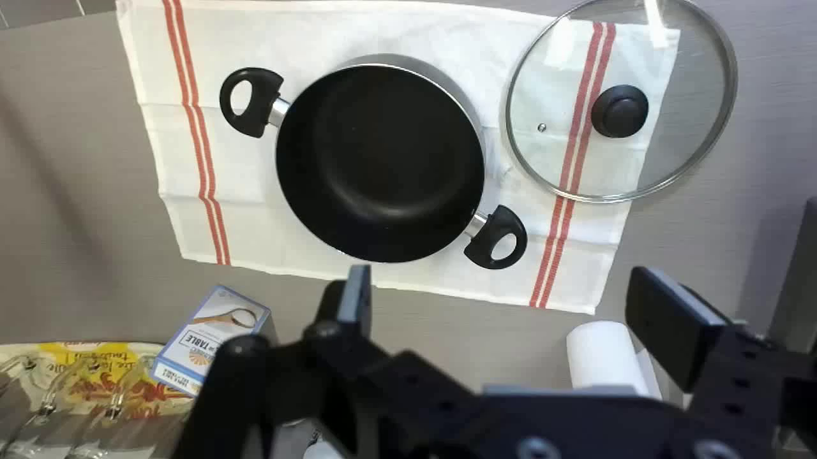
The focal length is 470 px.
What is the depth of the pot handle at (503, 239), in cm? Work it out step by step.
Actual span ≈ 6.1 cm
Edges: (477, 231), (526, 246)
Span in the image = √((526 - 477)² + (246 - 231)²) = 51 px
Distance from the camera = focal length · actual span / span in the image = 470 · 6.1 / 51 = 56.2 cm
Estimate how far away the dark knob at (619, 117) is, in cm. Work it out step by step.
Actual span ≈ 5.5 cm
Edges: (619, 85), (619, 137)
Span in the image = 137 - 85 = 52 px
Distance from the camera = focal length · actual span / span in the image = 470 · 5.5 / 52 = 49.7 cm
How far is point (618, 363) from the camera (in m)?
0.652
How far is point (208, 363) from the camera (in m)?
0.725
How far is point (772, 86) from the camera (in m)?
0.517
